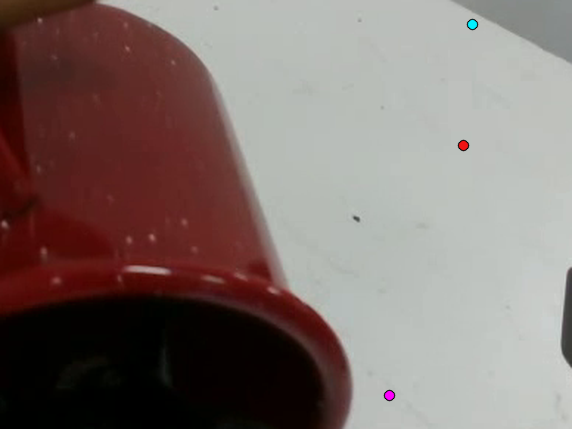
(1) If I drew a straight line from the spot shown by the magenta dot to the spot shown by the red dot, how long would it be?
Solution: 15.4 cm.
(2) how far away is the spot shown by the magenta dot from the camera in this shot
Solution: 30.9 cm.
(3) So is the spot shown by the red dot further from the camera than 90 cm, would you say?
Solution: No.
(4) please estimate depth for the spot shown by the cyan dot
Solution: 50.0 cm.
